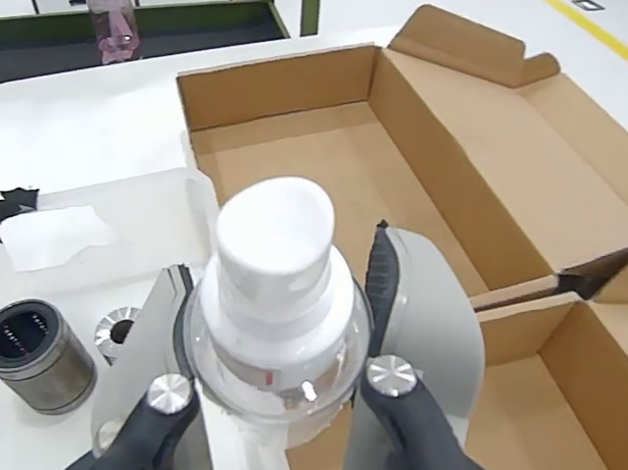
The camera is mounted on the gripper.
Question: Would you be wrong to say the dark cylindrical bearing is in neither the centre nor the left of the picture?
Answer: yes

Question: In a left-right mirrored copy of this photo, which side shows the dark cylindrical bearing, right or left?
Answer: right

